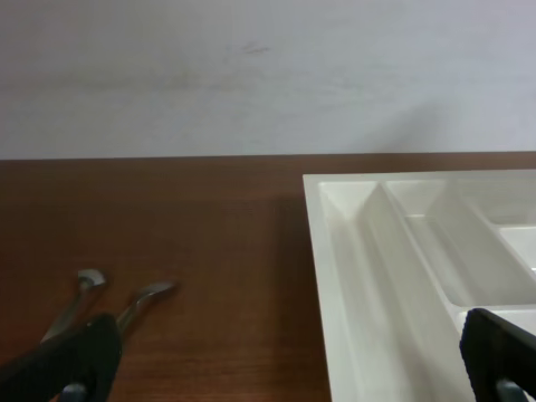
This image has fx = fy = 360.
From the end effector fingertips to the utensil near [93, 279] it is 324 mm.
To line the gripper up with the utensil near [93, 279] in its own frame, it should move 195 mm left and 150 mm down.
